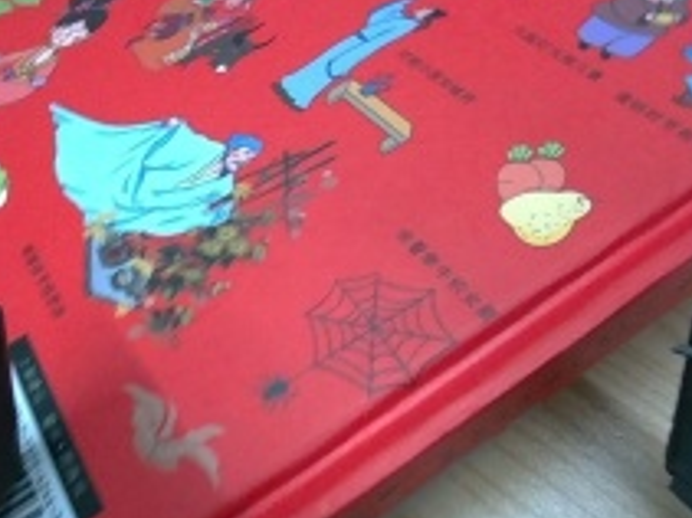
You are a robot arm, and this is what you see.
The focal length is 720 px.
Q1. How far off is the spot at (496,175) from whoever took this picture? Reply in plain English.
A1. The picture puts the spot at (496,175) at a depth of 95 millimeters.

Q2. distance from camera to the spot at (352,99)? Reply in plain English.
A2. The camera is separated from the spot at (352,99) by 111 millimeters.

Q3. Of the spot at (126,319) and the spot at (408,34), which has the smaller depth? Reply in plain English.
A3. Of the spot at (126,319) and the spot at (408,34), the one in front from the camera's view is the spot at (126,319).

Q4. Check if the spot at (431,418) is closer to camera than the spot at (457,503).
A4. Yes

